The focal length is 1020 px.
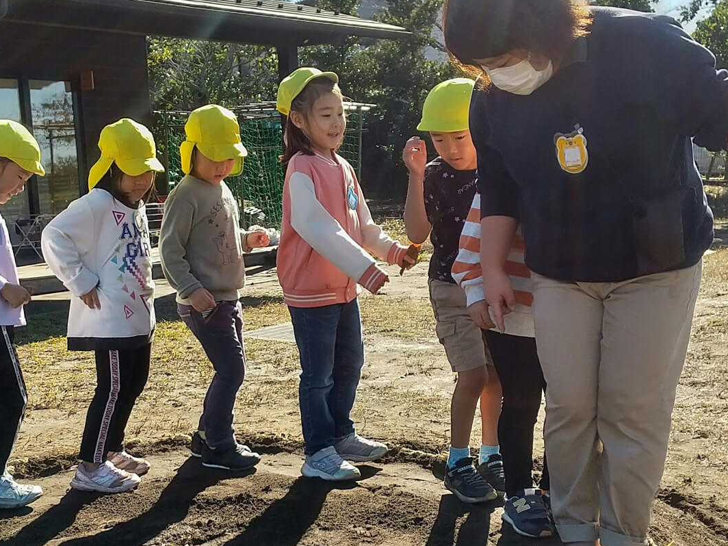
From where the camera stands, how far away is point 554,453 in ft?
9.99

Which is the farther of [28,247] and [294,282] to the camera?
[28,247]

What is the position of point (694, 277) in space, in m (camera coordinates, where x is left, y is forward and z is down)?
(-0.91, 2.89, 0.01)

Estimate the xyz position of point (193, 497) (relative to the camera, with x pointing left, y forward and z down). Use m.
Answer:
(0.68, 4.00, 0.90)

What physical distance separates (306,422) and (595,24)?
2095 millimetres

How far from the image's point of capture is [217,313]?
4.25 metres

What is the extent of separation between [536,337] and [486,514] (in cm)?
98

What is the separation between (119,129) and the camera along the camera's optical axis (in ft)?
13.2

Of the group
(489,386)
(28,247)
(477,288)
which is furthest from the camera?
(28,247)

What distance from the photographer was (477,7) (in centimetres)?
265

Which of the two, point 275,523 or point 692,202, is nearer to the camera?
point 692,202

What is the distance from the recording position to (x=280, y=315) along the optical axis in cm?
886

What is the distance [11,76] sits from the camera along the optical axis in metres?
13.4

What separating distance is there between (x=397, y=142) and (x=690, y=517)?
66.1ft

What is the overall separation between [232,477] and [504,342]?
1.44 metres

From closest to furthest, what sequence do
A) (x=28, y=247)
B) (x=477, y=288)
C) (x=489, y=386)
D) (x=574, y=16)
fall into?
(x=574, y=16) → (x=477, y=288) → (x=489, y=386) → (x=28, y=247)

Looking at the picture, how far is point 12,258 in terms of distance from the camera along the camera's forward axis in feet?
12.4

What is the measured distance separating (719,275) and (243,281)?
7.34 metres

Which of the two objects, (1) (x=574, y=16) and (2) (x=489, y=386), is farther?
(2) (x=489, y=386)

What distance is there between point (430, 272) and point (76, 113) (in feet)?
37.2

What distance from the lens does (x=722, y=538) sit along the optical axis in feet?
11.5

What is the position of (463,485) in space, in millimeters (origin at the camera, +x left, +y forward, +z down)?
(-376, 3860, 806)

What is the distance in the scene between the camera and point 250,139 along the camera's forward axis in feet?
45.9
